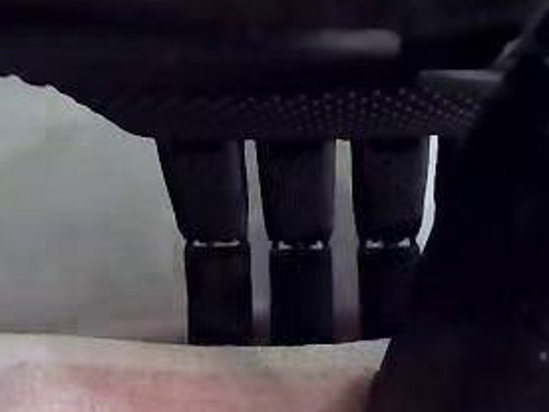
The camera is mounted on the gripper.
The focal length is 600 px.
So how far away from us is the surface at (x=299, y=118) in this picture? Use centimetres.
about 7.3 cm
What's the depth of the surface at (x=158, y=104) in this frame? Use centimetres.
about 7.0 cm
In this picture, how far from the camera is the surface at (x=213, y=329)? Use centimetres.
about 12.7 cm
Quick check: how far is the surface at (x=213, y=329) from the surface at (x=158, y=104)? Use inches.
about 2.6 in
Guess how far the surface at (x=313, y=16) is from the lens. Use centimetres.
about 5.2 cm
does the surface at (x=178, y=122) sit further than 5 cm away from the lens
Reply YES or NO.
YES
